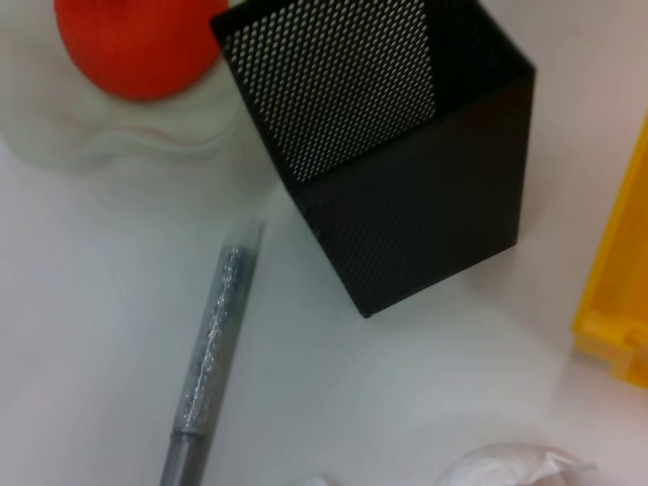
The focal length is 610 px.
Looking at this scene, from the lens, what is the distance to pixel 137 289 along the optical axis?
284 mm

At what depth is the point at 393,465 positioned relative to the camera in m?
0.225

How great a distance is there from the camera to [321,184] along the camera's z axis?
158 millimetres

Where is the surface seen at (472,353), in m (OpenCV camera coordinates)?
(0.054, 0.042, 0.235)

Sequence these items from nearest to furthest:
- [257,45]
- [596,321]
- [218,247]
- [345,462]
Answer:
[596,321], [257,45], [345,462], [218,247]

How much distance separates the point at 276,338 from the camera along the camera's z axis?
257 millimetres

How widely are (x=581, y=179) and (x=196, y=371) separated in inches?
6.91

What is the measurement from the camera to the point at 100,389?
26.6 cm

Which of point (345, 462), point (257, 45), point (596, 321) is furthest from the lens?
point (345, 462)

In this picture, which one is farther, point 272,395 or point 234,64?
point 272,395

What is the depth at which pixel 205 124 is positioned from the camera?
315 millimetres

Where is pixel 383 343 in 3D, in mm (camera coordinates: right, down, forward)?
(21, 40, 245)

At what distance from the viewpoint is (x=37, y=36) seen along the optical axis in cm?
34.0

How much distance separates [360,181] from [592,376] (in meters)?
0.122

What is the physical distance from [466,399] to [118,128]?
22.4 centimetres

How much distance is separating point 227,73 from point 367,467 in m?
0.208

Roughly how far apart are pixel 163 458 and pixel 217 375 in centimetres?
3.8

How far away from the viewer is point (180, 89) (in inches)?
12.45

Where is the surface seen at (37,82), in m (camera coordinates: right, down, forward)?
(-0.153, -0.085, 0.323)

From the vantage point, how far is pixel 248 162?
0.985 ft

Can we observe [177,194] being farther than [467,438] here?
Yes

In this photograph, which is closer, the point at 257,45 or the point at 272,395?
the point at 257,45

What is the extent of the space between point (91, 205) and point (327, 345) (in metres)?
0.149
